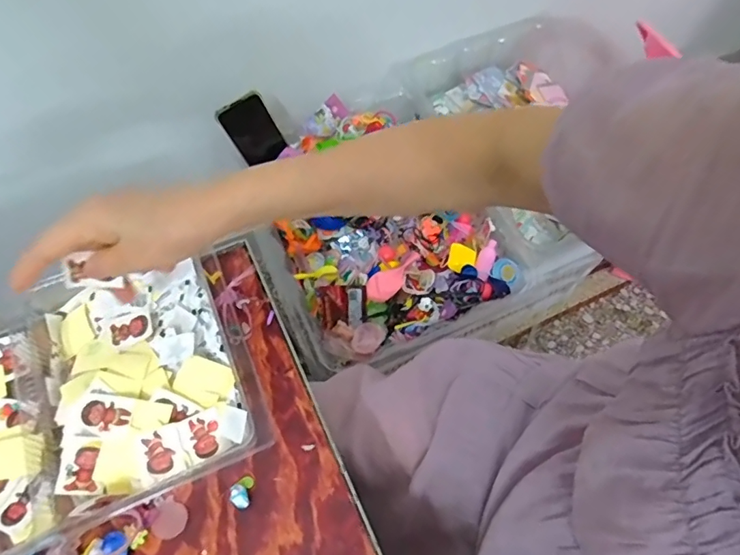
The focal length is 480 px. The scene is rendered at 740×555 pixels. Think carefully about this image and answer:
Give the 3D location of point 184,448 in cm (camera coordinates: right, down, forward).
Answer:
(-14.0, 13.1, 37.6)

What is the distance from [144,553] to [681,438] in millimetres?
378

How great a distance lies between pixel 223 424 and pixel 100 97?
66.1 centimetres

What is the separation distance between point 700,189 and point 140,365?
0.399 m

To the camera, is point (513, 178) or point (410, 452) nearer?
point (513, 178)

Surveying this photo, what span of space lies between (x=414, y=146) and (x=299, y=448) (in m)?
0.262

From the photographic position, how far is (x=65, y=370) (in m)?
0.422

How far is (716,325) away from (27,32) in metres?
0.913

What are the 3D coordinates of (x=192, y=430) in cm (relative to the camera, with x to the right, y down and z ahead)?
(-13.6, 11.8, 38.0)

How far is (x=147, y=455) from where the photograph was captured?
0.368 metres

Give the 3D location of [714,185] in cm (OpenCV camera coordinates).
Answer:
(15.1, -4.0, 20.4)

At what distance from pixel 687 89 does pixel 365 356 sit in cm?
53.4

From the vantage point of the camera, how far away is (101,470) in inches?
14.40

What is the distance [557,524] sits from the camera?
353 millimetres

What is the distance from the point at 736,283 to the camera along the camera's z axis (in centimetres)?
19.5

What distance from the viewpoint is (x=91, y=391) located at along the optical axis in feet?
1.250

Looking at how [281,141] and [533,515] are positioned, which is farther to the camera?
[281,141]

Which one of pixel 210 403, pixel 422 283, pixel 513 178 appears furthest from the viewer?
pixel 422 283

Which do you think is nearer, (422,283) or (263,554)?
(263,554)

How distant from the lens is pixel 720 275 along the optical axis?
0.201 meters

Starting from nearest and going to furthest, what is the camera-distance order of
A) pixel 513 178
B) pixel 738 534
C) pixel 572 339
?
pixel 738 534 < pixel 513 178 < pixel 572 339

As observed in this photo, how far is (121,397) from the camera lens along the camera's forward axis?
0.379 metres

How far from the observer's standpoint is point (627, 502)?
0.797 feet
